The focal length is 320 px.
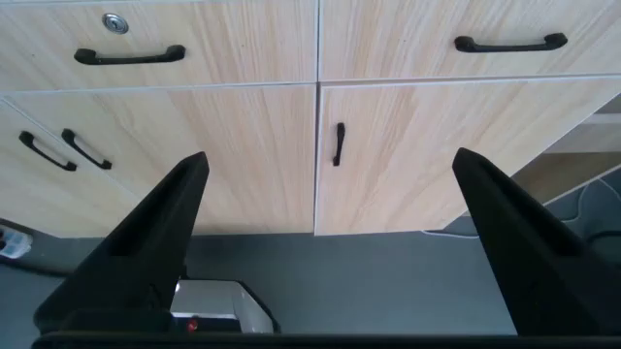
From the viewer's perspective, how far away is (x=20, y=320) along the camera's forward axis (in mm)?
996

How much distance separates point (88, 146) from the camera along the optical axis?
22.32 inches

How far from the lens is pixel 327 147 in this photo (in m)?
0.599

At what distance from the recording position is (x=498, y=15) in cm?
36.1

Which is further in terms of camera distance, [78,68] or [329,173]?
[329,173]

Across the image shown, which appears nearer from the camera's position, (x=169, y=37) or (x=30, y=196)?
(x=169, y=37)

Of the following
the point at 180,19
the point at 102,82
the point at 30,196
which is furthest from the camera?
the point at 30,196

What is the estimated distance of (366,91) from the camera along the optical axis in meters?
0.466

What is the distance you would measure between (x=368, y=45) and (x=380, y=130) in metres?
0.201

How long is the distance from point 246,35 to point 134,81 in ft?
0.573

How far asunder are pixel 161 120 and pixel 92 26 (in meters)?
0.178

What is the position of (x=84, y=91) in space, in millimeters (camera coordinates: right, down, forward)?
(-309, -112, 436)

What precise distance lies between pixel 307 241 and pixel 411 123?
710mm

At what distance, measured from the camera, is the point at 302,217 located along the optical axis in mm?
985

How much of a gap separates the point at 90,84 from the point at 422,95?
469 mm

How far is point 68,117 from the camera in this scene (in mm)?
487

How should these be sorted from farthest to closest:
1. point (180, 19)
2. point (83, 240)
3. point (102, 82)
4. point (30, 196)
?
point (83, 240)
point (30, 196)
point (102, 82)
point (180, 19)

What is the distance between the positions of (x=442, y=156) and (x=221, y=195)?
1.729ft

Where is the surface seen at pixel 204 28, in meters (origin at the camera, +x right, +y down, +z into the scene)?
(-0.117, -0.161, 0.354)

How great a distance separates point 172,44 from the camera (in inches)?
14.61

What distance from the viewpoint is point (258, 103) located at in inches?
18.82

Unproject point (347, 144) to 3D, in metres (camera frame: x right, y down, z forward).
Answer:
(0.073, -0.052, 0.601)

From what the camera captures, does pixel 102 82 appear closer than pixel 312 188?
Yes
